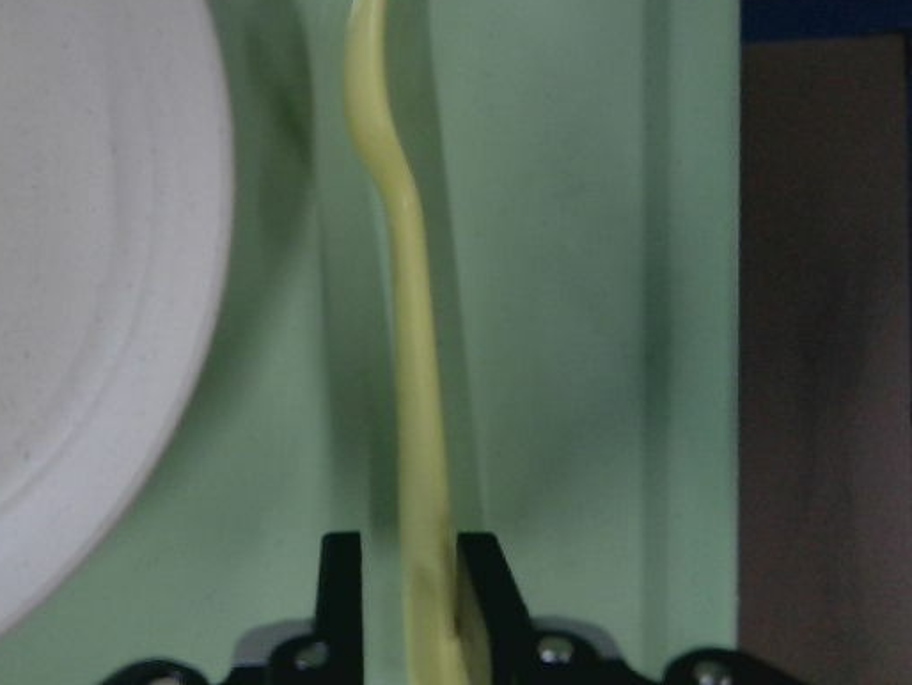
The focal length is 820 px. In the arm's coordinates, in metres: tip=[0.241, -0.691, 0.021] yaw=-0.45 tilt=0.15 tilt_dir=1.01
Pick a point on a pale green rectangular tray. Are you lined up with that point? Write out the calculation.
Pale green rectangular tray: at (563, 48)
Spot straight below the gripper: (408, 585)
Error right in the image ≈ 0.036 m
Error up in the image ≈ 0.109 m
Image right, in the arm's axes = (cos(yaw), sin(yaw)) = (cos(-0.45), sin(-0.45)) = (0.900, -0.435)
Image up, in the arm's axes = (-sin(yaw), cos(yaw)) = (0.435, 0.900)
Move = error right × image right + error up × image up = 0.036 × (0.900, -0.435) + 0.109 × (0.435, 0.900) = (0.080, 0.082) m
Target = tip + move = (0.241, -0.691) + (0.080, 0.082) = (0.321, -0.609) m
Distance to move = √(0.080² + 0.082²) = 0.115 m
Lined up (within 0.02 m)? 0.115 ≥ 0.02, so no
